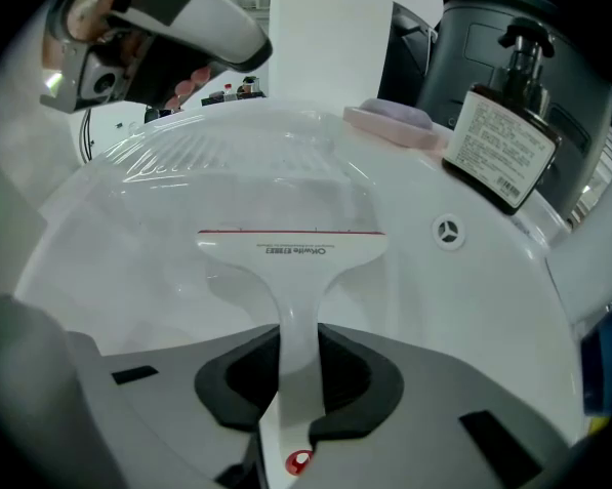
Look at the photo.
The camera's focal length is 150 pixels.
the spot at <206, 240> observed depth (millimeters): 104
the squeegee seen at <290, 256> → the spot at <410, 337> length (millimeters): 137
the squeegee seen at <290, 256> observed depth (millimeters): 99
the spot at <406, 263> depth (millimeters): 129
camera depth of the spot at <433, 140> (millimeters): 110
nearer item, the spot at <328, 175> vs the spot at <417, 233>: spot at <417, 233>
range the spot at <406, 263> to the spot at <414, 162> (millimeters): 91
